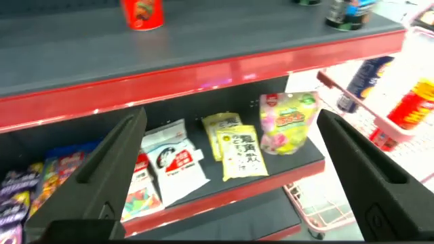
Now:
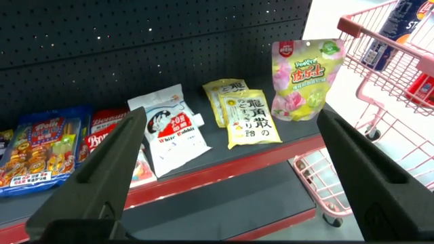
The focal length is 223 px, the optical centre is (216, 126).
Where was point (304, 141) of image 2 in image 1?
[287, 173]
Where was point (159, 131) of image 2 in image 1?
[166, 166]
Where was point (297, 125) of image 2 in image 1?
[282, 158]
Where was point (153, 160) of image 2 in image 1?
[161, 191]
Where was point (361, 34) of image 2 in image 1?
[334, 87]
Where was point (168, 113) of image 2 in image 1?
[173, 150]
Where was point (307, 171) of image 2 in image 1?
[294, 189]
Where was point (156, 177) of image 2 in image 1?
[164, 206]
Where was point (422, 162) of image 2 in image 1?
hidden
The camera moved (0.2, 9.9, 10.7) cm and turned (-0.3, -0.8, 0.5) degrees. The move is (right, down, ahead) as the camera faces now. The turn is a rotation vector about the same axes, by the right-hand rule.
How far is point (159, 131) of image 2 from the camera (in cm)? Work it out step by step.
In image 1: (166, 166)
Lens distortion: small
Without the rotation = (166, 166) rotated by (0.3, 0.8, -0.5) degrees = (170, 165)
Disparity in y = 165 - 131 = 34 px
Pixels from centre = 165 - 126 = 39 px
Depth = (focal length * move down - pixels from centre * move ahead) / disparity = (223 * 9.9 - 39 * 10.7) / 34 = (2207.7 - 417.3) / 34 = 1790.4 / 34 = 52.7 cm
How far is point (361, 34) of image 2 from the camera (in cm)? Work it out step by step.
In image 1: (334, 87)
Lens distortion: small
Without the rotation = (334, 87) rotated by (0.3, 0.8, -0.5) degrees = (338, 84)
Disparity in y = 84 - 34 = 50 px
Pixels from centre = 84 - 126 = -42 px
Depth = (focal length * move down - pixels from centre * move ahead) / disparity = (223 * 9.9 - (-42) * 10.7) / 50 = (2207.7 - (-449.4)) / 50 = 2657.1 / 50 = 53.1 cm
